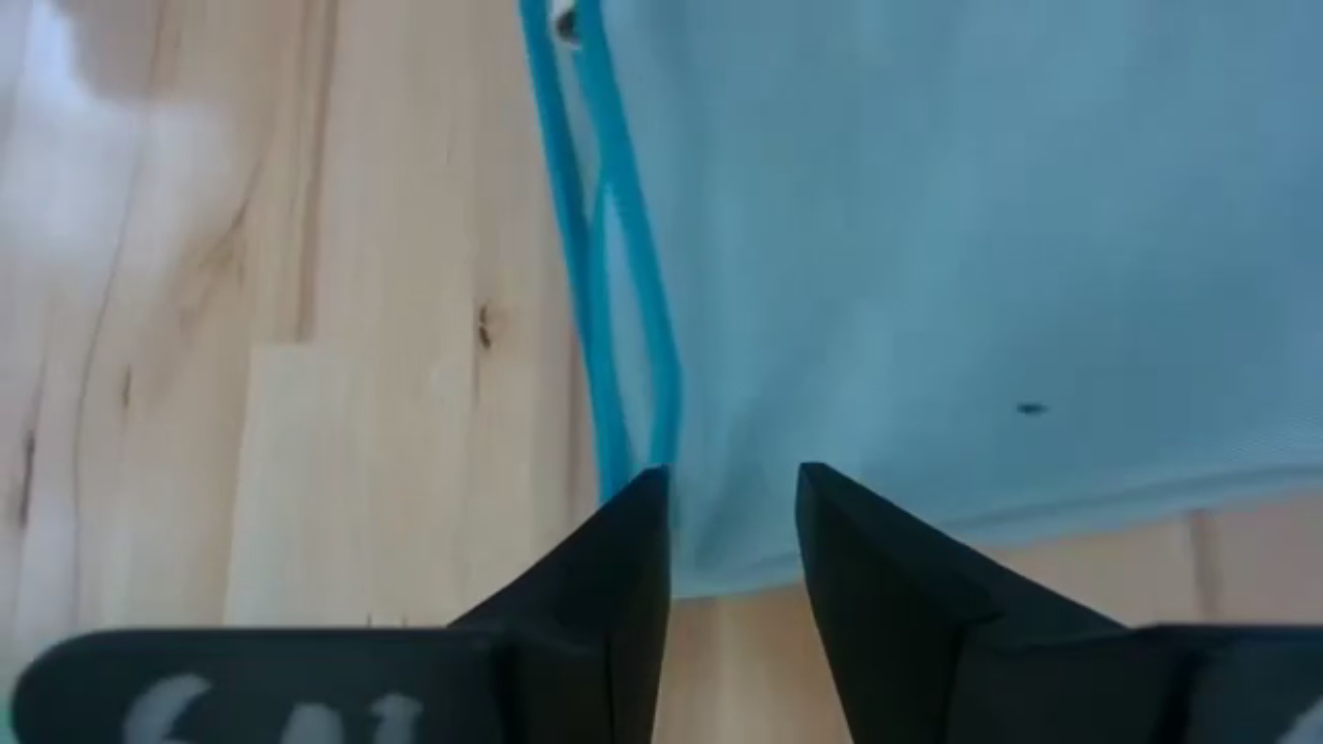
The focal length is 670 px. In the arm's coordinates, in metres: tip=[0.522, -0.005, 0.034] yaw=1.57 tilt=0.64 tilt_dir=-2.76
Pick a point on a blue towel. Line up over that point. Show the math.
Blue towel: pixel (943, 238)
Where the gripper would land: (759, 505)
Gap right in the image: about 0.041 m
Gap up in the image: about 0.054 m
Image right, in the arm's axes = (cos(yaw), sin(yaw)) = (cos(1.57), sin(1.57)) = (0.001, 1.000)
Image up, in the arm's axes = (-sin(yaw), cos(yaw)) = (-1.000, 0.001)
Move = gap right * image right + gap up * image up = 0.041 * (0.001, 1.000) + 0.054 * (-1.000, 0.001) = (-0.054, 0.041) m
New position = tip + move = (0.522, -0.005) + (-0.054, 0.041) = (0.468, 0.036) m
Length of the move = sqrt((-0.054)^2 + 0.041^2) = 0.068 m
Lined up already (within 0.02 m)? 0.068 >= 0.02, so no
